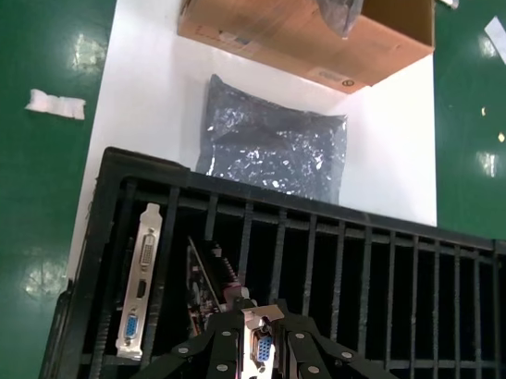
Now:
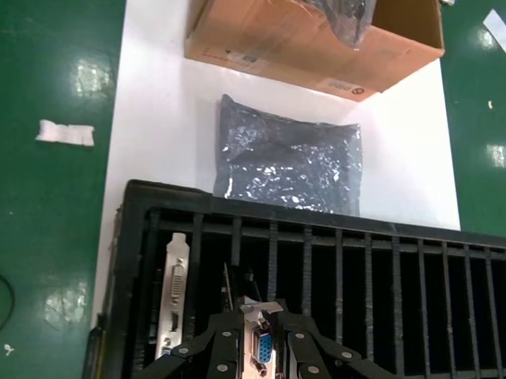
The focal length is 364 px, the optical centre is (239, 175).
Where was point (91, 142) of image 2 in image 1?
[81, 116]
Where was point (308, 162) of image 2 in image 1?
[292, 148]
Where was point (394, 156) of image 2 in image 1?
[378, 151]
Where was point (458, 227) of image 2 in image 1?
[433, 224]
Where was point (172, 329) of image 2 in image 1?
[139, 296]
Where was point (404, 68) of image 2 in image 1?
[394, 63]
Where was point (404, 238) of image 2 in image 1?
[377, 229]
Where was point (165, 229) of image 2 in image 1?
[140, 200]
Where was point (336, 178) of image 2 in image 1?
[318, 167]
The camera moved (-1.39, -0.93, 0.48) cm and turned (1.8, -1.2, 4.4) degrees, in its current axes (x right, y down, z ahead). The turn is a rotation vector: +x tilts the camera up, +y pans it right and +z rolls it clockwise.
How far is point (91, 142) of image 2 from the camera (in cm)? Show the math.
Same point in image 1: (81, 116)
Lens distortion: small
Without the rotation = (81, 116) rotated by (-1.8, 1.2, -4.4) degrees = (87, 140)
Shift in x = 87 - 91 = -4 px, too small to triangulate
Depth ≈ 106.6 cm
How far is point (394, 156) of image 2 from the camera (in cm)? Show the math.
Same point in image 1: (378, 151)
Lens distortion: small
Without the rotation = (378, 151) rotated by (-1.8, 1.2, -4.4) degrees = (385, 151)
Shift in x = 385 - 394 = -9 px, too small to triangulate
Depth ≈ 61.3 cm
